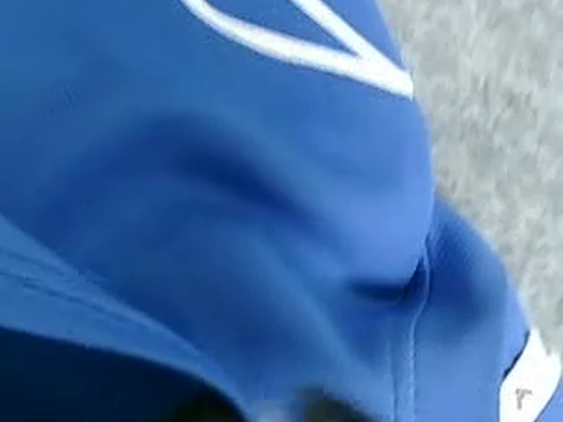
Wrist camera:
Operator: how far away is the spot at (437, 140) from the camera in this shot
(1) 20.6 centimetres
(2) 10.7 centimetres
(3) 39.9 centimetres
Robot: 1
Operator: If I'm looking through this camera, how far away is the spot at (428, 41)?
(1) 21.1 centimetres
(2) 31.0 centimetres
Robot: 1
Operator: I need to know: is the spot at (493, 132) nearer the camera than the spot at (251, 186) is?
(1) Yes
(2) No
Robot: 2
Operator: What's the distance to the spot at (452, 123) from the camera position?
(1) 5.5 centimetres
(2) 10.7 centimetres
(3) 2.9 centimetres
(4) 20.8 centimetres
Robot: 4
